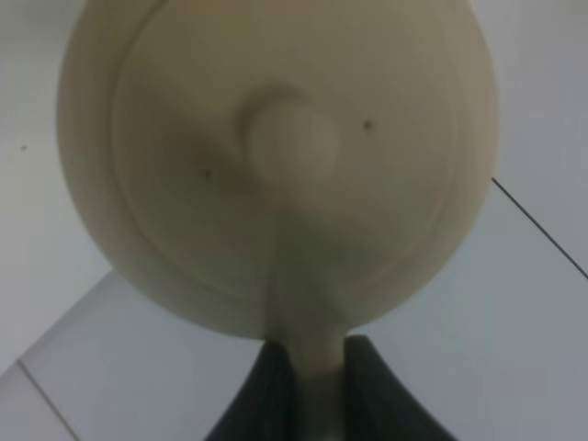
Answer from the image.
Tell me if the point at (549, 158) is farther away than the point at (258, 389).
yep
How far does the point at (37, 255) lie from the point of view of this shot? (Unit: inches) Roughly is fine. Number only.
14
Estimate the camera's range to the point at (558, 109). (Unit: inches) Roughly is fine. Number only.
16
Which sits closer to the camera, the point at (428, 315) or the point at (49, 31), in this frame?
point at (49, 31)
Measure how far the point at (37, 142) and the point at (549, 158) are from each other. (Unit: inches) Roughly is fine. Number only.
14
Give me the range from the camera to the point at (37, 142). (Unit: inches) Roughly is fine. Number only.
10
